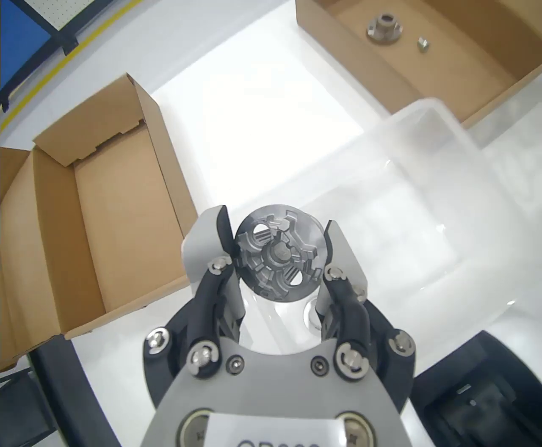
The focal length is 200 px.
[request] Estimate how far from the lens the surface at (129, 282) is. In cm, please.
[reply] 32.0 cm.
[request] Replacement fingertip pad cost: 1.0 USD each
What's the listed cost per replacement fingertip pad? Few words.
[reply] 1.0 USD each
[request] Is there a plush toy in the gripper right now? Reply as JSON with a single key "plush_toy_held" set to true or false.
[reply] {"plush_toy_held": false}
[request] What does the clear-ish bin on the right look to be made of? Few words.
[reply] Translucent plastic
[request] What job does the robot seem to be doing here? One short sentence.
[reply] It seems to be picking and sorting parts between boxes and a bin.
[request] What depth does the camera see the spot near (421, 44) at (cm)?
[reply] 26.9 cm.
